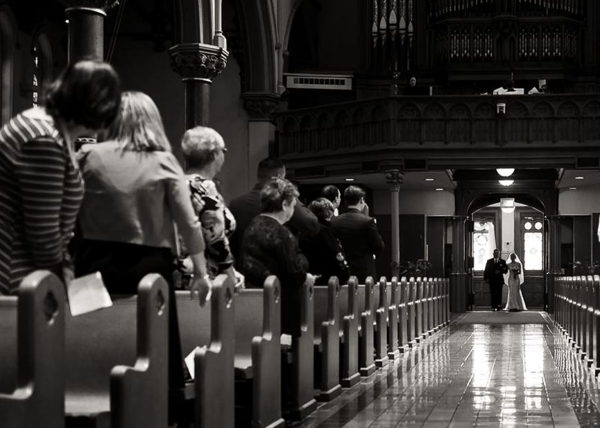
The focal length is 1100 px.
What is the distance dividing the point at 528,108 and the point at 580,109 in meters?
0.95

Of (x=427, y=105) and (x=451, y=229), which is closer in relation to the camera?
(x=427, y=105)

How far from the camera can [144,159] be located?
4379mm

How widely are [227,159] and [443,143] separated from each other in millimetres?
4991

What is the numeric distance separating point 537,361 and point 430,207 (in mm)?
13341

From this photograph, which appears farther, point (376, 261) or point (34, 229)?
point (376, 261)

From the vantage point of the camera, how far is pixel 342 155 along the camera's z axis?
20.8 meters

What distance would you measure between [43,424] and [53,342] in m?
0.24

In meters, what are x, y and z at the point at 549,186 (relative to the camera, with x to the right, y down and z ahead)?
(5.45, -0.60, 23.77)

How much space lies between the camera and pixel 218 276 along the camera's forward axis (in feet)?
16.7

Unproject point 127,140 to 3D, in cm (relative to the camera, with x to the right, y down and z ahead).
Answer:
(-66, -28, 439)

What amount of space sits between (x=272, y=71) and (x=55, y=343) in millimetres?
18188

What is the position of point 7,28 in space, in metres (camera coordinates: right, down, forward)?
(-5.08, -3.25, 20.07)

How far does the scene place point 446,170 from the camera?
21434mm

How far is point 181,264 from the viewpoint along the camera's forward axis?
5.52 metres

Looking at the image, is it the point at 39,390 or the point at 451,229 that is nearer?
the point at 39,390

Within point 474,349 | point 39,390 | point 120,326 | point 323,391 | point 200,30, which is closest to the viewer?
point 39,390

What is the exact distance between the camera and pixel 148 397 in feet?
13.5

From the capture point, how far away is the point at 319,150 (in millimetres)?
21270

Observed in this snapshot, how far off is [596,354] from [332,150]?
38.8ft

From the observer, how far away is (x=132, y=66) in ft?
79.6

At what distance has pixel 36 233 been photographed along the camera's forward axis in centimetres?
356

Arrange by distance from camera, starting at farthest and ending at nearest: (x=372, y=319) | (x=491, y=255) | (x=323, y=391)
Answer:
(x=491, y=255) → (x=372, y=319) → (x=323, y=391)
